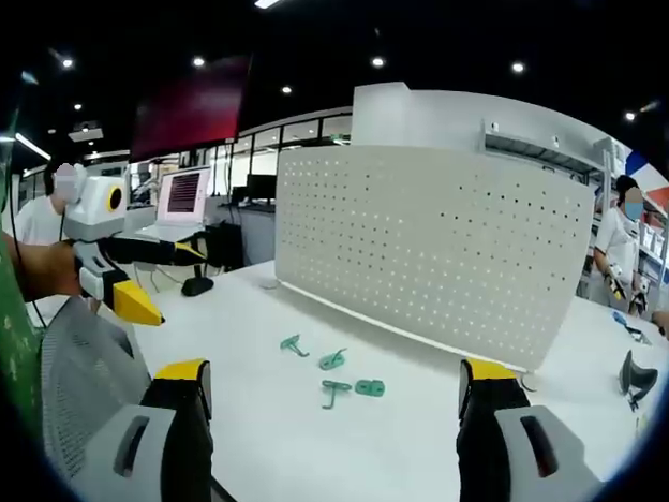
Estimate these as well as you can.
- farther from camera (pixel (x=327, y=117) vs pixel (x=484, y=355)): pixel (x=327, y=117)
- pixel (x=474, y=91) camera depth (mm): 1880
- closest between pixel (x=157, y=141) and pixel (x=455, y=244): pixel (x=455, y=244)
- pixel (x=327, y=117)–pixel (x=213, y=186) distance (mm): 3463
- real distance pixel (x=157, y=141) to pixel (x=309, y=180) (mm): 702
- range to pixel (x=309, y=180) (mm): 515
